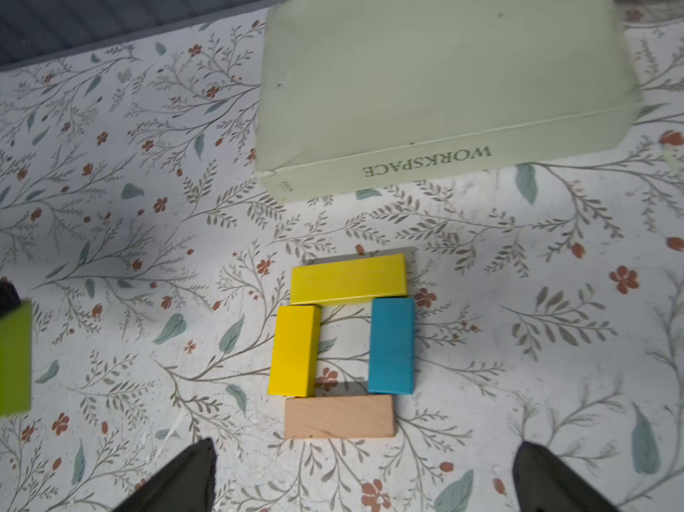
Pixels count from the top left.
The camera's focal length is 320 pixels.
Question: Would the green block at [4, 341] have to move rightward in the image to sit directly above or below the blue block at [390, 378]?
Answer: yes

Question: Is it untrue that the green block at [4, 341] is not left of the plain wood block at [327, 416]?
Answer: yes

